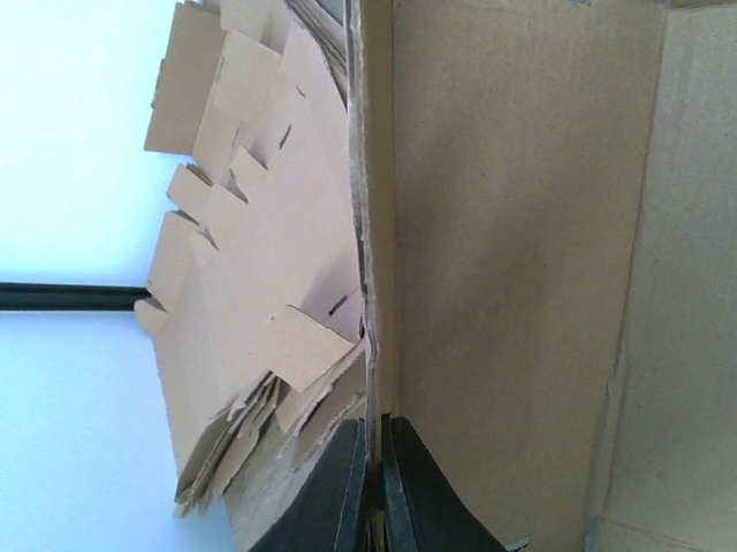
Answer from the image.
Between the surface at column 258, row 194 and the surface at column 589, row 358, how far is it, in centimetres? ~36.6 centimetres
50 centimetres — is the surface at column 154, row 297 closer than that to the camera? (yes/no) No.
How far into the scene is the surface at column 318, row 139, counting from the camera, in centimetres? Estimated at 36.1 centimetres.
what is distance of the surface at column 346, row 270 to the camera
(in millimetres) 333 millimetres, roughly.
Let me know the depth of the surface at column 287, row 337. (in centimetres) That's 29.3 centimetres.
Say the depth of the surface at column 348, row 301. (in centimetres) Its depth is about 32.5 centimetres.
